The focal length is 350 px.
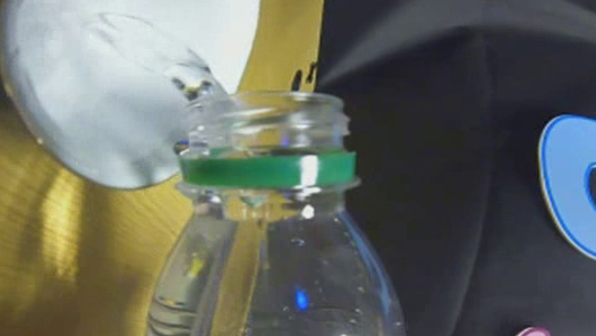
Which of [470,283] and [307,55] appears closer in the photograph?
[470,283]

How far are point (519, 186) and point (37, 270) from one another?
47.4 centimetres

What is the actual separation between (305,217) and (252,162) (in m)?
0.018

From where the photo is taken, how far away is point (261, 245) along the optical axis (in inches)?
2.76

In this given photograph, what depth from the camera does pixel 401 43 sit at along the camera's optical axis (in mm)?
483

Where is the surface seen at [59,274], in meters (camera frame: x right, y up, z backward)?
(-0.090, -0.040, -0.100)

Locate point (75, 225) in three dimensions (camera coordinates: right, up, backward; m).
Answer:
(-0.084, -0.020, -0.107)

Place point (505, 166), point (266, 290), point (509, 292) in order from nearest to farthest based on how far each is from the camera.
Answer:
point (266, 290), point (509, 292), point (505, 166)

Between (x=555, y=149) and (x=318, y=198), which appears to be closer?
(x=318, y=198)

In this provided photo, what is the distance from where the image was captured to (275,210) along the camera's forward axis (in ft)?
0.235

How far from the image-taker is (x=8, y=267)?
0.242ft

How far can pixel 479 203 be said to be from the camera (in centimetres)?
39.3

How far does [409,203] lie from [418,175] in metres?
0.053

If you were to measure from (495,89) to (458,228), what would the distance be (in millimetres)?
243

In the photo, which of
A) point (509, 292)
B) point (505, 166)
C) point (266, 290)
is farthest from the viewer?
point (505, 166)

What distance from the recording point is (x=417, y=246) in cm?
38.2

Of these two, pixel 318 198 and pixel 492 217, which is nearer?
pixel 318 198

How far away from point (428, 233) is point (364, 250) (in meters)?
0.345

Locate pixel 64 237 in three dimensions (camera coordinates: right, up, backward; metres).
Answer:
(-0.086, -0.024, -0.101)

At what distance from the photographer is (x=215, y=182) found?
0.071 metres

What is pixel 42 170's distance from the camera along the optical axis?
8.6 cm

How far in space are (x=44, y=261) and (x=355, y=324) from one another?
106mm

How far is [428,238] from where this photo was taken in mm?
383
